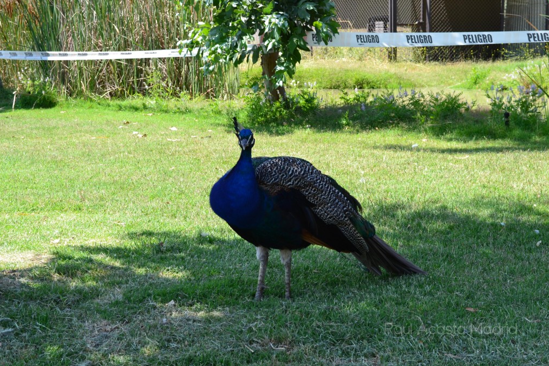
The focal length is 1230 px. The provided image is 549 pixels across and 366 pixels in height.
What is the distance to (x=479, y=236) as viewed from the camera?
1028cm

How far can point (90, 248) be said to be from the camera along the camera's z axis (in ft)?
32.6

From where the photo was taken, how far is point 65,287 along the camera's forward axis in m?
8.41

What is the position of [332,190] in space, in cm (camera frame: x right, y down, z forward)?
(38, 5, 814)

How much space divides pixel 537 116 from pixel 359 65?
47.6 ft

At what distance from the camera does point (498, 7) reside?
3616cm

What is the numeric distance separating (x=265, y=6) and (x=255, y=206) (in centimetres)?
1105

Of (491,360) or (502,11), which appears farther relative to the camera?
(502,11)

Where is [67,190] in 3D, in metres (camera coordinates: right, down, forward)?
(-2.19, 0.08, 13.01)

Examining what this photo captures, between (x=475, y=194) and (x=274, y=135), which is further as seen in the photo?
(x=274, y=135)

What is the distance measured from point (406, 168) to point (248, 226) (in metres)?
7.29

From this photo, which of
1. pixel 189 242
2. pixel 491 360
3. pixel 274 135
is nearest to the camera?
pixel 491 360

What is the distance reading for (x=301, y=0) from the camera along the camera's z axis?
17.5 metres

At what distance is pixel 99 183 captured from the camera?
44.4 feet

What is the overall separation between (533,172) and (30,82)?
596 inches

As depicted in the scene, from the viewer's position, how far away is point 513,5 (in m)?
36.5

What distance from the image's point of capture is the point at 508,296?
799cm

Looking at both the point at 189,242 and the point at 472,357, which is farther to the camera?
the point at 189,242

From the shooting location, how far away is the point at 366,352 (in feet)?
22.1

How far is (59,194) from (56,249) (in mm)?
2934

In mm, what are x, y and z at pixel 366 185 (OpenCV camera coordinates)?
(969, 26, 13001)

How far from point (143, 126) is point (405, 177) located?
854cm

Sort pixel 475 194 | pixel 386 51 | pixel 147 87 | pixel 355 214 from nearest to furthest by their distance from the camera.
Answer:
pixel 355 214
pixel 475 194
pixel 147 87
pixel 386 51
